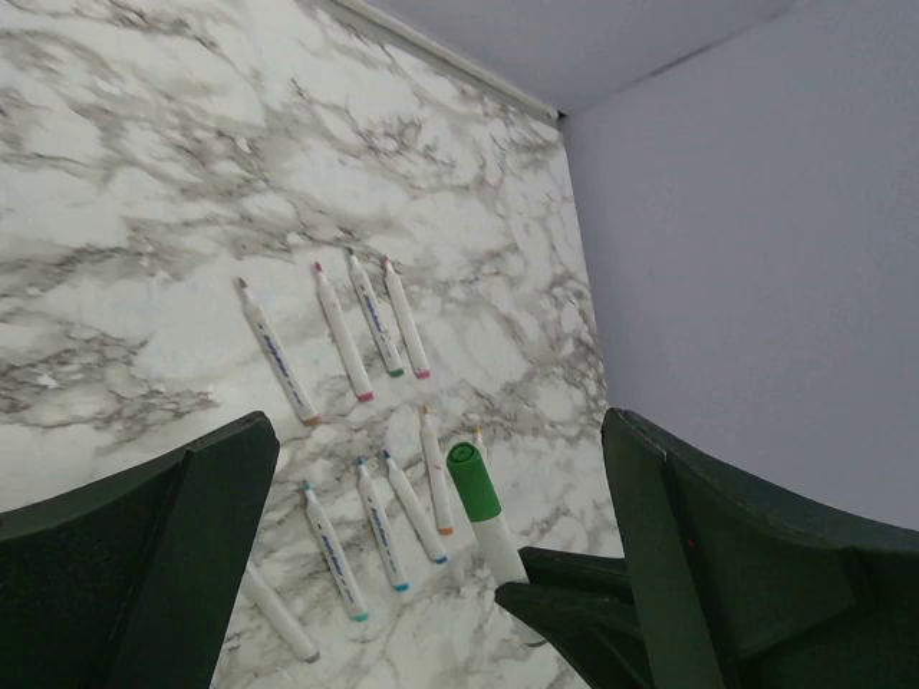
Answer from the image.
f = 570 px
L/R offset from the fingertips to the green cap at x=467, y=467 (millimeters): 8 right
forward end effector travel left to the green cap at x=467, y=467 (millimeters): 11
